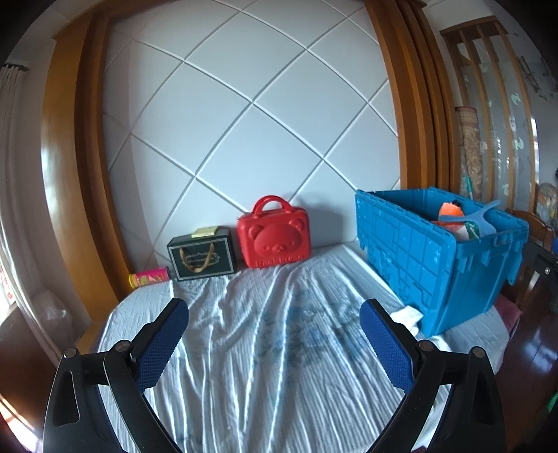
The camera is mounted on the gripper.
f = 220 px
100 mm wide hole, the red bear case pass or not
True or false? -> False
I'm wondering how far the dark gift box at (202, 256) is from the wrinkled blue-white striped sheet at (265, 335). Measure in millimeters. -> 446 mm
What's the range from the camera to the crate, in millimeters? -> 357 mm
From the camera's point of view, is the wrinkled blue-white striped sheet or the pink tube farther away? -> The pink tube
